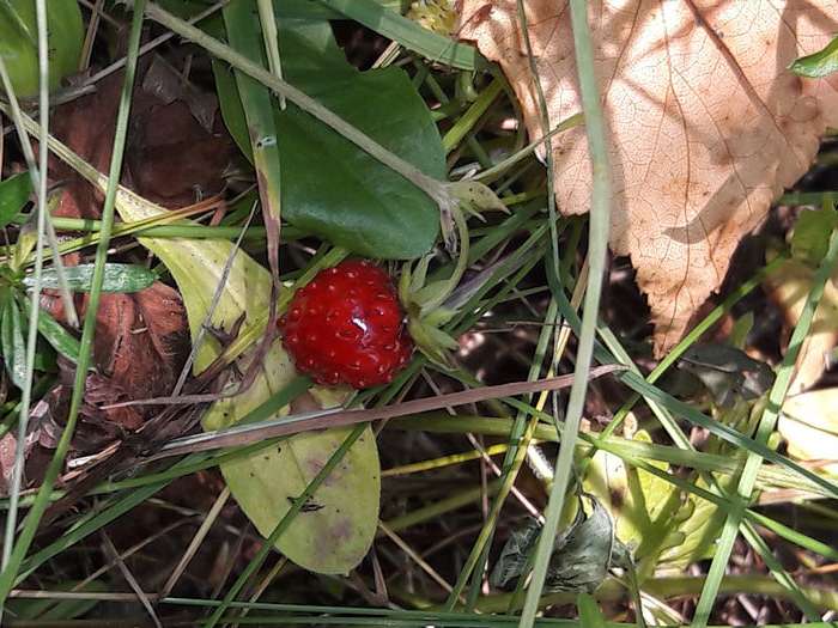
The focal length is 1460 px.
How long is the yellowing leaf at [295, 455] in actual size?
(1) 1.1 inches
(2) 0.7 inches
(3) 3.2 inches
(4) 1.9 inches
(4) 1.9 inches

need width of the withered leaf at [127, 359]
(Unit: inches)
0.8 inches

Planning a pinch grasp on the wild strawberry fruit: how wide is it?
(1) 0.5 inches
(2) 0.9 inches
(1) 0.5 inches

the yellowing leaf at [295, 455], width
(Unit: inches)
0.5 inches

